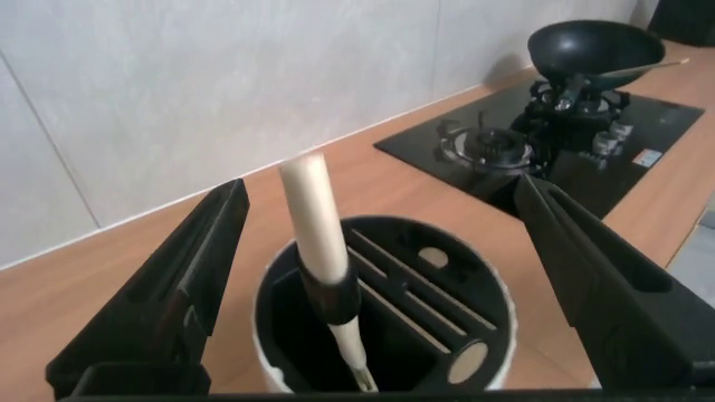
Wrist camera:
- quick check: the surface at (400, 281) or the surface at (439, 364) closer to cam?
- the surface at (439, 364)
- Which is closer to where the photo was taken from, the surface at (217, 374) or the surface at (499, 202)?
- the surface at (217, 374)
- Find the distance between the surface at (454, 214) and the camera. Report lengths in inches.
- 23.1 in
- Please tell me the depth of the surface at (183, 60) as seen from the camera. Report lengths in inches.
- 21.6 in
- need distance the surface at (454, 214) to the surface at (348, 162)
Report lengths in inches.
- 9.9 in
- i need the depth for the surface at (348, 162)
Report lengths in inches.
- 29.1 in
- Give an estimate of the distance between the surface at (217, 374) and the surface at (499, 202). Report lengths in inches.
- 19.2 in
